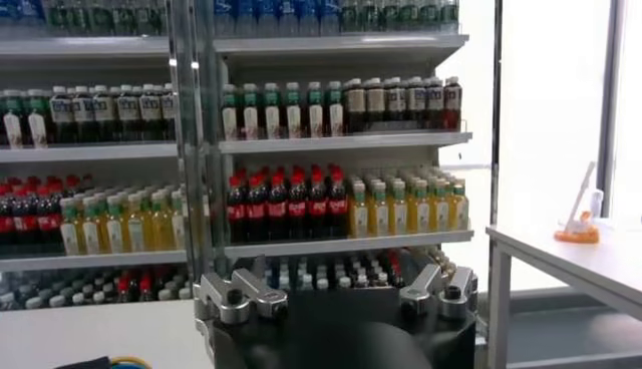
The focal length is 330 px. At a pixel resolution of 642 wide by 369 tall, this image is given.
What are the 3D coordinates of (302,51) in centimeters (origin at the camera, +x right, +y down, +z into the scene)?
(-7.6, -46.9, 113.7)

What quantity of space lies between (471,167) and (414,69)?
517 millimetres

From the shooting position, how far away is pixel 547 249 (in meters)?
0.81

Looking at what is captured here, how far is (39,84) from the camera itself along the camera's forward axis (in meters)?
1.34

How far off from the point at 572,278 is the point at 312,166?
91.6 centimetres

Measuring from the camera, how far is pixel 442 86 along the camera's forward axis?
1.16 metres

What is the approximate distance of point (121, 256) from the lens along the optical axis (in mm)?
1090

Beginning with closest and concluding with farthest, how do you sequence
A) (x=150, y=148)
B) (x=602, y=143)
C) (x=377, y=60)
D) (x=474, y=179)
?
1. (x=150, y=148)
2. (x=377, y=60)
3. (x=474, y=179)
4. (x=602, y=143)

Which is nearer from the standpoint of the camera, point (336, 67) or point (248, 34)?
point (248, 34)

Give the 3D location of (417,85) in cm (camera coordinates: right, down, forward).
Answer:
(32.7, -36.0, 116.4)

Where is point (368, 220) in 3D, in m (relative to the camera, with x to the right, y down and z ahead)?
(0.155, 0.112, 1.177)

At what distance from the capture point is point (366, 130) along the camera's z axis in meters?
1.18

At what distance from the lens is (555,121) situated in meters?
1.67

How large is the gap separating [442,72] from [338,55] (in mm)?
567

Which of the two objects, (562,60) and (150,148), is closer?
(150,148)

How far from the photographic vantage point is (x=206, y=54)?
1.04 meters

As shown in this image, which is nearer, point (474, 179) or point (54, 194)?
point (54, 194)

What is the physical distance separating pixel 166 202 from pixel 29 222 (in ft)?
1.42

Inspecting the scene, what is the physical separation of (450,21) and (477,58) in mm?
425

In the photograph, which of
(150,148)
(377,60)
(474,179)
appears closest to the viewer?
(150,148)

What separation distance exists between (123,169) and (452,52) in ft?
4.56

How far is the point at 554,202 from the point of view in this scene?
1.73 m

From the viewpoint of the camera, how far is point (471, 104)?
1.54 m
